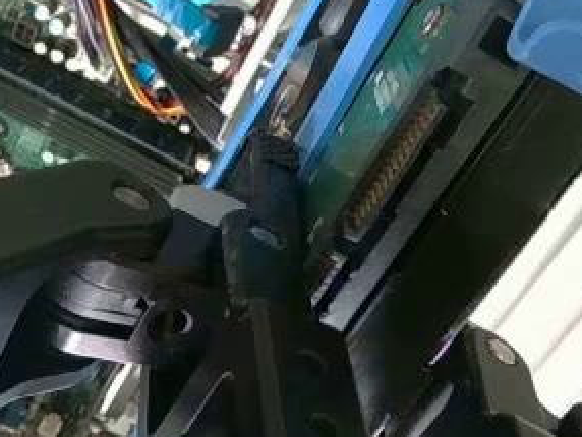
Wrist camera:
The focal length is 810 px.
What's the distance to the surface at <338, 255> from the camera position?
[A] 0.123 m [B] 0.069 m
A

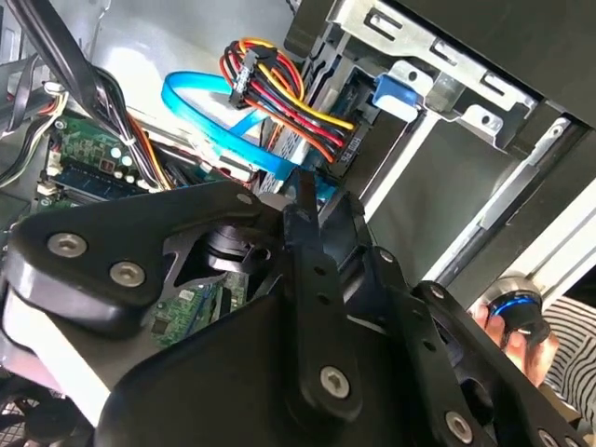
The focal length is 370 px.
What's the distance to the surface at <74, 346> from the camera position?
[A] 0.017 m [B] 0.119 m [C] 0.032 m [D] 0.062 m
D

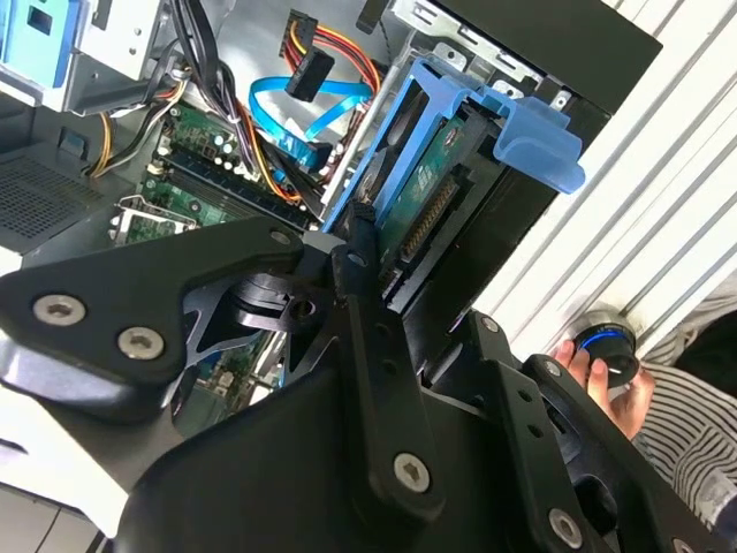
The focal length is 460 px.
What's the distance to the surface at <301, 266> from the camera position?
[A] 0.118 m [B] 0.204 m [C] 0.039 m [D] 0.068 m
A

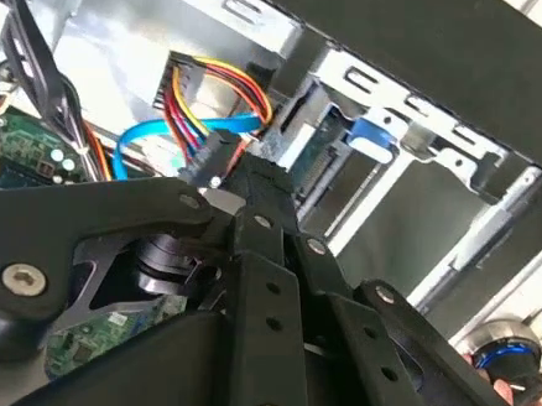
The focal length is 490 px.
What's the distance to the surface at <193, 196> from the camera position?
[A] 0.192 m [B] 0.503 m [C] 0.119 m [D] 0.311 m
C

